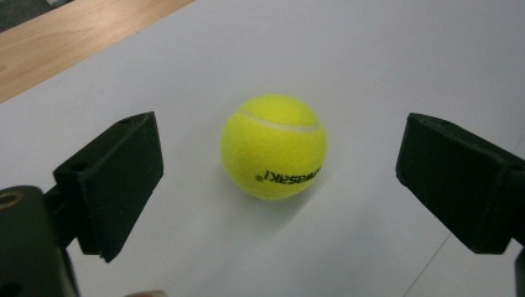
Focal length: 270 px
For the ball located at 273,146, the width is 62 mm.
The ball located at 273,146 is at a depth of 143 mm.
